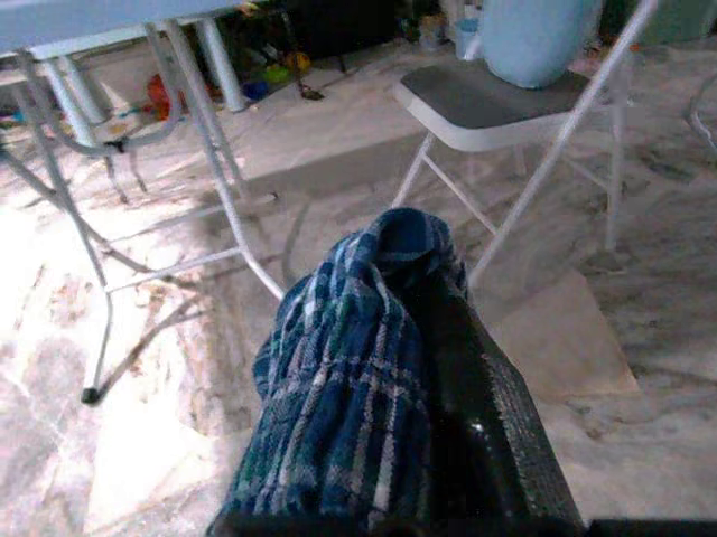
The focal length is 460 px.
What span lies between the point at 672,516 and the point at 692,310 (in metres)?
0.44

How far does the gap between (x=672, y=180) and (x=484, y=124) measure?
795 millimetres

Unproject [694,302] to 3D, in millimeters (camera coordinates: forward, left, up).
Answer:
(956, -709, -84)

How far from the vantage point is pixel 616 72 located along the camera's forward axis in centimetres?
78.5

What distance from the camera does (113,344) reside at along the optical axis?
110.4 centimetres

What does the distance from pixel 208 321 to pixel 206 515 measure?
456 millimetres

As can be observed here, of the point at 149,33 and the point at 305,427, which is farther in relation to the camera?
the point at 149,33

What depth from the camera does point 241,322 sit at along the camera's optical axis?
109.7 cm

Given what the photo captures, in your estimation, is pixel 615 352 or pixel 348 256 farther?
pixel 615 352

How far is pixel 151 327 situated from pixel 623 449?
1.04 meters

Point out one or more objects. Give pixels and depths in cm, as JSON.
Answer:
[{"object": "plaid cloth", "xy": [346, 380], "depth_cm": 6.4}]

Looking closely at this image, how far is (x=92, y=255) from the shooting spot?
1.01 m

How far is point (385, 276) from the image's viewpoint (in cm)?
8.2

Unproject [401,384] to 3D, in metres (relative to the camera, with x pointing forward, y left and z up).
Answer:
(0.064, -0.006, -0.017)

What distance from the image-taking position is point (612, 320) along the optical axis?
3.112ft

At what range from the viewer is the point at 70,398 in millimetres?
1002

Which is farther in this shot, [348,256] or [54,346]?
[54,346]

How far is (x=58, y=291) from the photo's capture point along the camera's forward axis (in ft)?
4.23
